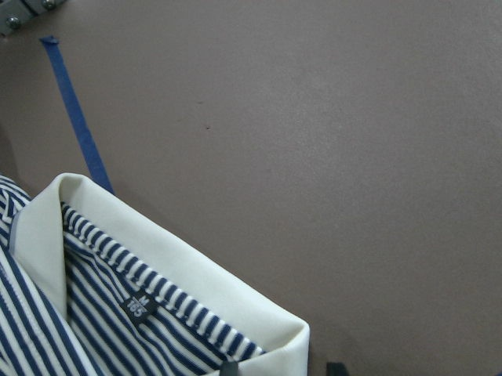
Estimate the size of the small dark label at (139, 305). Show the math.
True span ≈ 1.5 cm
Edges: (128, 316), (150, 296)
Span in the image = √((150 - 128)² + (316 - 296)²) = 30 px
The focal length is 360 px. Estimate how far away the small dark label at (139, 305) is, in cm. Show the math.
Distance from the camera = focal length · true span / span in the image = 360 · 1.5 / 30 = 18.0 cm
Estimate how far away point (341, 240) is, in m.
0.181
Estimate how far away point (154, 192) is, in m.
0.216
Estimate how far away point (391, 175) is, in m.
0.190
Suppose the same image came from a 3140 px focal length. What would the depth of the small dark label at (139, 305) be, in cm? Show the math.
Distance from the camera = focal length · true span / span in the image = 3140 · 1.5 / 30 = 157.0 cm
